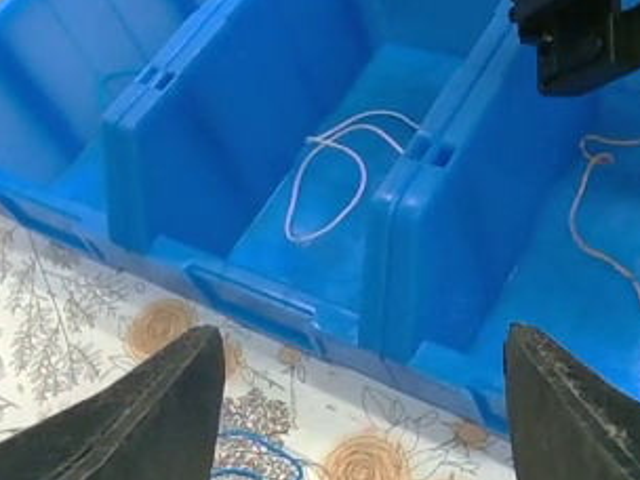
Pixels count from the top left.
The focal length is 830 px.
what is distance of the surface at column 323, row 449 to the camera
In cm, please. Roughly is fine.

39

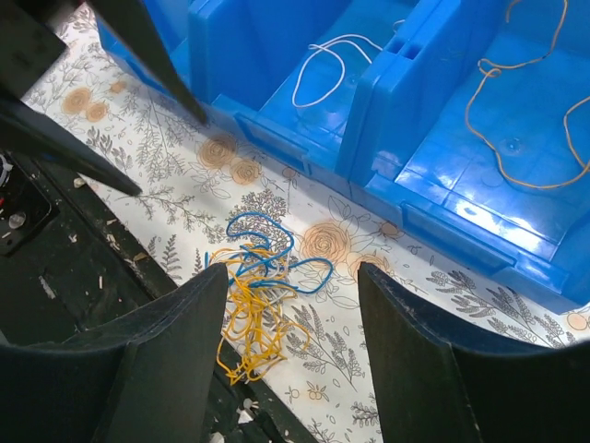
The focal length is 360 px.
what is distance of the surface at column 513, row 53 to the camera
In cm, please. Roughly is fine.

32

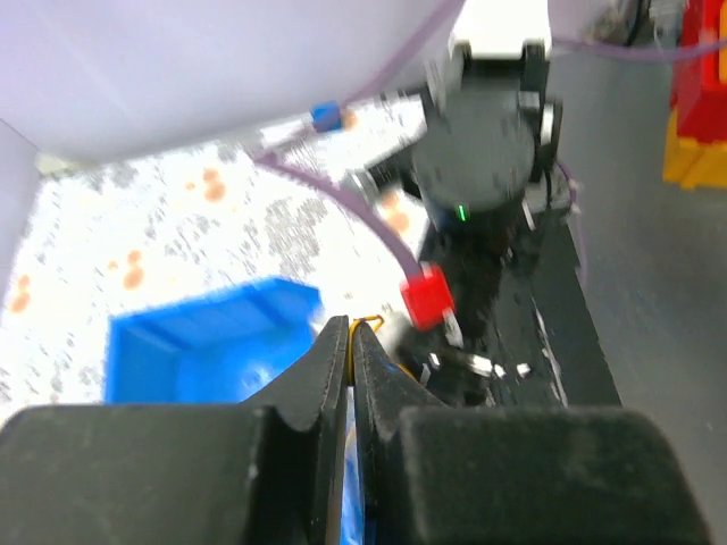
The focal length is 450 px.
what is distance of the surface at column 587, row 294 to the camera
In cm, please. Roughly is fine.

52

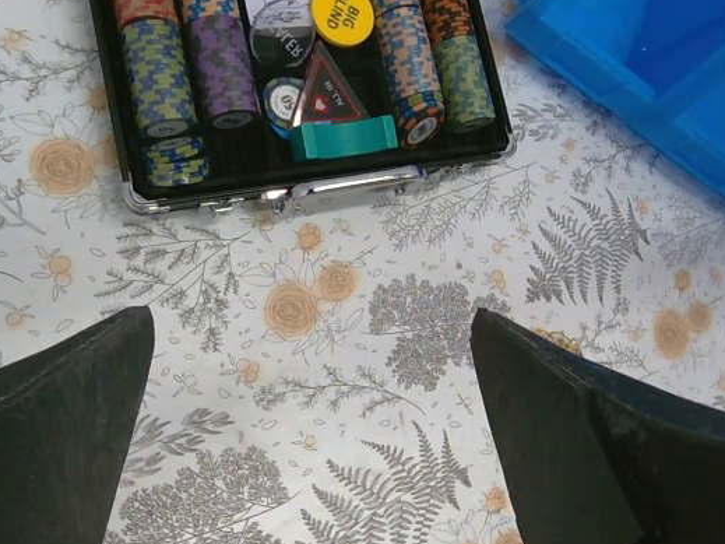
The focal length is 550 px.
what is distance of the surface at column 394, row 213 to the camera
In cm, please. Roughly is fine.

43

